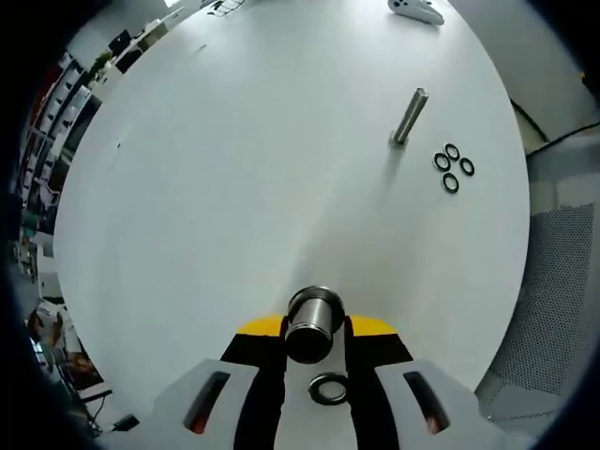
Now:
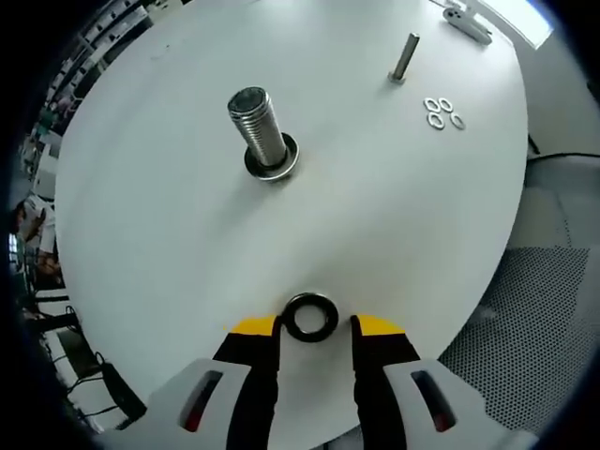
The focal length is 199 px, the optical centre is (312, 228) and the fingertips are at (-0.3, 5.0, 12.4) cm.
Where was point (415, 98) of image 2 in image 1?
[424, 160]
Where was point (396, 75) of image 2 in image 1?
[398, 138]
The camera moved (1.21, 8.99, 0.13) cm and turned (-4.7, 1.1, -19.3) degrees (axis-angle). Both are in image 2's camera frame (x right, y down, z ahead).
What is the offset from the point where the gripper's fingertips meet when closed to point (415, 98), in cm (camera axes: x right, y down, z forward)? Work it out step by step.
Same point in image 1: (424, 160)
Lens distortion: too large to triangulate
Depth ≈ 14.2 cm
Right of the camera ≈ 9.9 cm
Down from the camera ≈ -12.5 cm
From the fingertips = (right, down, depth) - fingertips = (9.9, -12.5, 14.2) - (-0.3, 5.0, 12.4) = (10.2, -17.5, 1.8) cm
Would the fingertips close on that exact spot? no
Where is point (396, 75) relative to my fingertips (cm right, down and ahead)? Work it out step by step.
Same point in image 1: (398, 138)
Lens distortion: too large to triangulate
Depth ≈ 13.6 cm
Right of the camera ≈ 8.0 cm
Down from the camera ≈ -14.7 cm
From the fingertips = (right, down, depth) - fingertips = (8.0, -14.7, 13.6) - (-0.3, 5.0, 12.4) = (8.3, -19.7, 1.2) cm
Would the fingertips close on that exact spot? no
